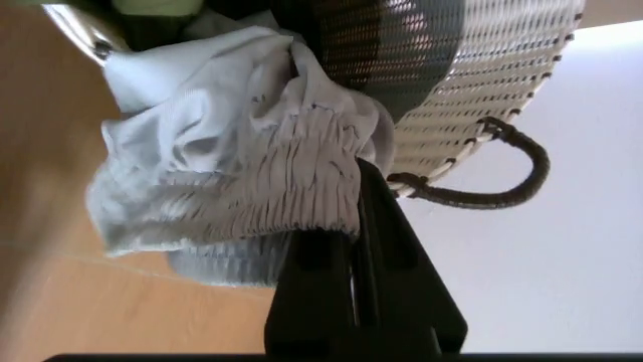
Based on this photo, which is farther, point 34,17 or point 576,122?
point 576,122

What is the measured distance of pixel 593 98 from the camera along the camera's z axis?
57.1 cm

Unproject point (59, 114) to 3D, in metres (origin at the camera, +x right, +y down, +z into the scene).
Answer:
(-0.375, -0.098, 0.463)

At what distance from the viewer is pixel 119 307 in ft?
1.886

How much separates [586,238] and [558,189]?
92mm

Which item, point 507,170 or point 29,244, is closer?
point 29,244

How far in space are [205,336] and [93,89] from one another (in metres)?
0.514

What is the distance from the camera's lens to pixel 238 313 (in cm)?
71.6

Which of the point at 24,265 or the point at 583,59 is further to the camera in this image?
the point at 583,59

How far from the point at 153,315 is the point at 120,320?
5.4cm

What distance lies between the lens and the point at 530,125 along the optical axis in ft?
2.088

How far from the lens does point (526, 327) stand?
53.9 cm

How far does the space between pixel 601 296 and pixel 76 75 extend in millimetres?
846

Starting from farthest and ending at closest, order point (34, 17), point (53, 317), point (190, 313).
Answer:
point (190, 313), point (53, 317), point (34, 17)

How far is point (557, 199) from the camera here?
0.561 metres

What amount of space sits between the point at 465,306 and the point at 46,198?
72.3cm

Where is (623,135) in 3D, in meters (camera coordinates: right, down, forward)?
(0.487, -0.076, 0.524)

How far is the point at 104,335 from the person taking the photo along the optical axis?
22.62 inches

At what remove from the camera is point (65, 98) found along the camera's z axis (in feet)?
1.514

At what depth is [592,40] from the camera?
0.602 m

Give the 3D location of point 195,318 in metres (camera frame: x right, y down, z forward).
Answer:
(-0.256, 0.276, 0.661)

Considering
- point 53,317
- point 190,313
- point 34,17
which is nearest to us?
point 34,17

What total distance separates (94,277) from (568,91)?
90.5cm
